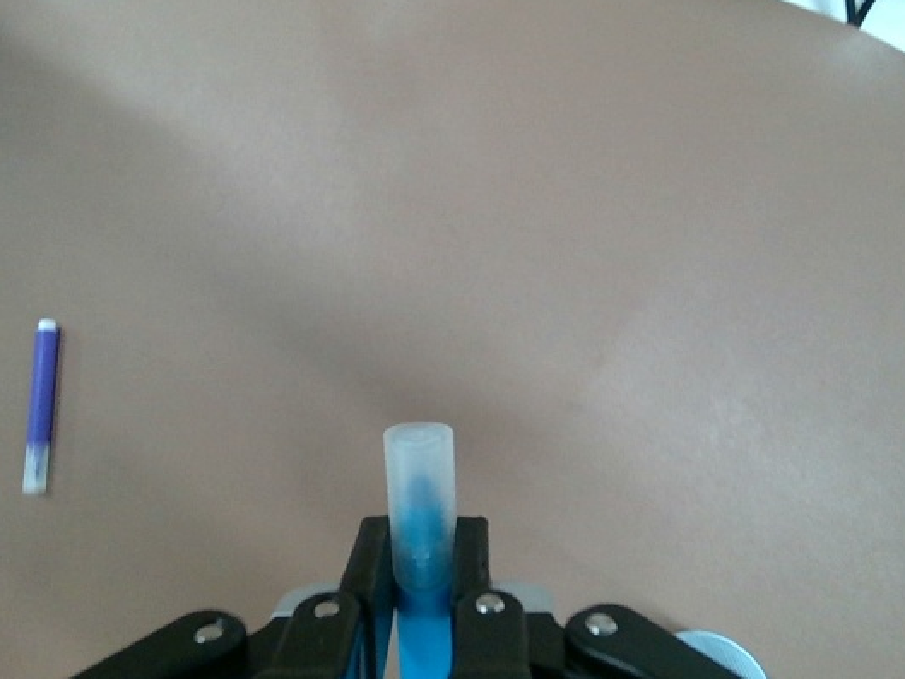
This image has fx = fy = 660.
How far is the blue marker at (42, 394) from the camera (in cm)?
51.3
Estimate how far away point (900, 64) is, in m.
0.438
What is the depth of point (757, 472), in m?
0.422
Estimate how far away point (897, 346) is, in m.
0.416
